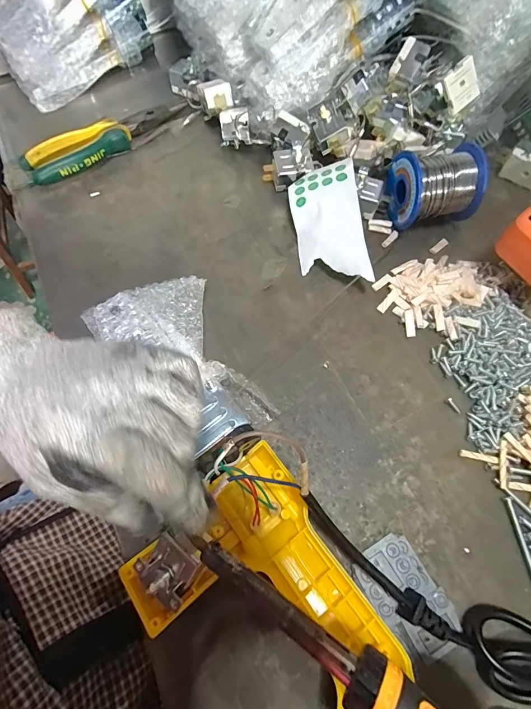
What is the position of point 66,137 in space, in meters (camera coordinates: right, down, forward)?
(-0.210, -0.229, 0.365)

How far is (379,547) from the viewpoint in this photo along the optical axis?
0.235 metres

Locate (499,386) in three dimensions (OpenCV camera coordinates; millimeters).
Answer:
(182, 25, 268)

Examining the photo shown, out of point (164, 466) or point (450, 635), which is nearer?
point (164, 466)

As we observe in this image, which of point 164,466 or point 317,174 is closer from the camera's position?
point 164,466

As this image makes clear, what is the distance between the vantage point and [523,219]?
25.6 centimetres

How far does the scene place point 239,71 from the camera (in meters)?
0.370

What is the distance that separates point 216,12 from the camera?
321mm

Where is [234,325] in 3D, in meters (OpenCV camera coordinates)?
(-0.027, -0.026, 0.305)

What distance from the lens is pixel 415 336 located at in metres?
0.292

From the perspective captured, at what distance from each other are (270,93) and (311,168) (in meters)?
0.083

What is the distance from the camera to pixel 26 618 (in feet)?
0.961

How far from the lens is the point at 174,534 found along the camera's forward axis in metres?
0.199

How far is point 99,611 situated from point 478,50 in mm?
646

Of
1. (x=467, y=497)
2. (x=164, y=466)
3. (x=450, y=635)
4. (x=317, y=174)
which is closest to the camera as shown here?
(x=164, y=466)

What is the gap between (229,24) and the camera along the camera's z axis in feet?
1.089

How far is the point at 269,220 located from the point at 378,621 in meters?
0.326

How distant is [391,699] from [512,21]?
0.493m

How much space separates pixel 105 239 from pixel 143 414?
0.794 feet

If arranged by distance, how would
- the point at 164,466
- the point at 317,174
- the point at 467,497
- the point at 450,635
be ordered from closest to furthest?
the point at 164,466 < the point at 450,635 < the point at 467,497 < the point at 317,174

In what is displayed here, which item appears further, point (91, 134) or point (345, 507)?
point (91, 134)

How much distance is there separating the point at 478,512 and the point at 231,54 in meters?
0.472

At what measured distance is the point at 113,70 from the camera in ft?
1.403
